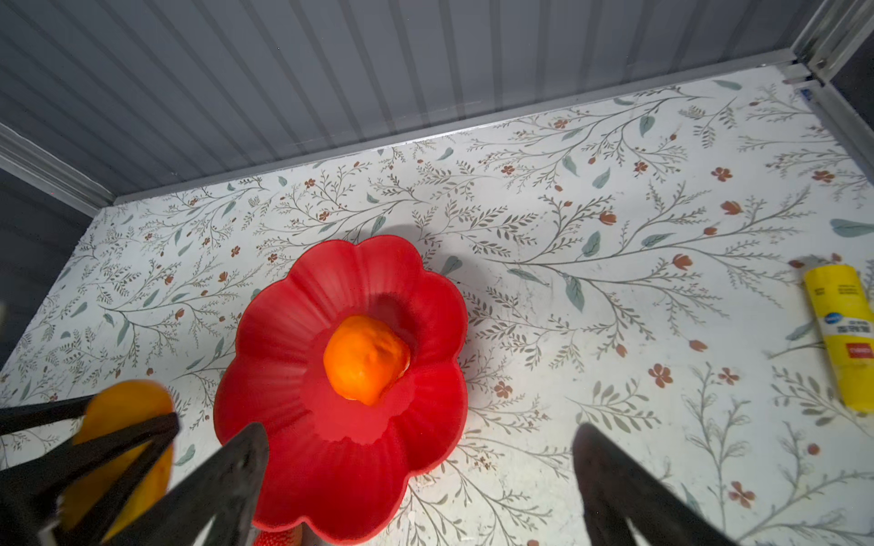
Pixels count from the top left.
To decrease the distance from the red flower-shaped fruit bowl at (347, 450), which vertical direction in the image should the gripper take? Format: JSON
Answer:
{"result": "down"}
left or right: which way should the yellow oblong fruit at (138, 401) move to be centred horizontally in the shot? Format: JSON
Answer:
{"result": "right"}
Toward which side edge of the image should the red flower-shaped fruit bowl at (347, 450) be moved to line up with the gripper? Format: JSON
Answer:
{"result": "right"}
